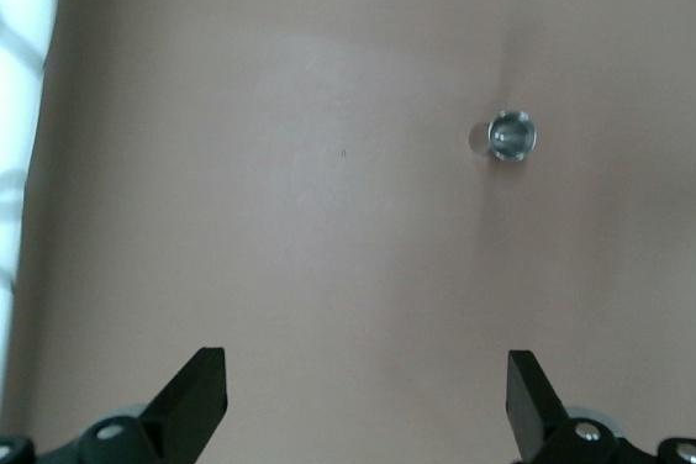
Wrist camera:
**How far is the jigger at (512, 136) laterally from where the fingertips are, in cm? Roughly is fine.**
Just about 15 centimeters to the right.

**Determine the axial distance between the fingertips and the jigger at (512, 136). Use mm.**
Approximately 414 millimeters.

